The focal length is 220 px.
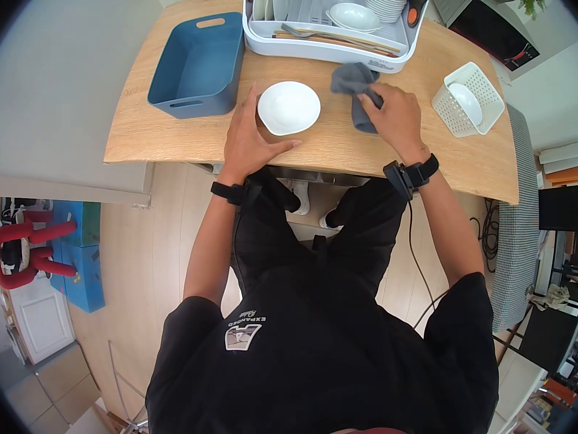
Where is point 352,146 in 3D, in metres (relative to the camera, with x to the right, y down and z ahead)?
(0.122, -0.136, 0.405)

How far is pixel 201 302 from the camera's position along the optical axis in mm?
348

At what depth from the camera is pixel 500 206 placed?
877 mm

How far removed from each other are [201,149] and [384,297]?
1143 millimetres

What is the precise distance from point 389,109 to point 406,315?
1210 millimetres

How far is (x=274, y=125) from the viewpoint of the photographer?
37.6cm

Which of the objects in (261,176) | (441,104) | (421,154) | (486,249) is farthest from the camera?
(486,249)

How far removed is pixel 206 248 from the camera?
358 millimetres

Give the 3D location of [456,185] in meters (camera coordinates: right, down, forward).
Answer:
(0.392, -0.074, 0.410)

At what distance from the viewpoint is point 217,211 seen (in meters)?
0.364

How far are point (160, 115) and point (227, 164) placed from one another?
0.795 feet

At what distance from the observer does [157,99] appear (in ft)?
1.090

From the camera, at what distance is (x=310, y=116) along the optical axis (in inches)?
14.55

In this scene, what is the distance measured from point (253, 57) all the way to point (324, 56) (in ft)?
0.536

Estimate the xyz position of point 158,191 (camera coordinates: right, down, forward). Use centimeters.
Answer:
(-79.7, -15.7, 118.3)

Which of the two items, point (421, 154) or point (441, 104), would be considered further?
point (441, 104)

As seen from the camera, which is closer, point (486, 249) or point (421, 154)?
point (421, 154)

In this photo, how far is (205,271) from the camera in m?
0.354

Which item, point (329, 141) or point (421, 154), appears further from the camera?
point (329, 141)

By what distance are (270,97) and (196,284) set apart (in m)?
0.361

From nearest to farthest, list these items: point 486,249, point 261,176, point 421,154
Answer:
point 421,154
point 261,176
point 486,249

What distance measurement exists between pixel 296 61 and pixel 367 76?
162mm

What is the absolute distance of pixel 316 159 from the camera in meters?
0.414
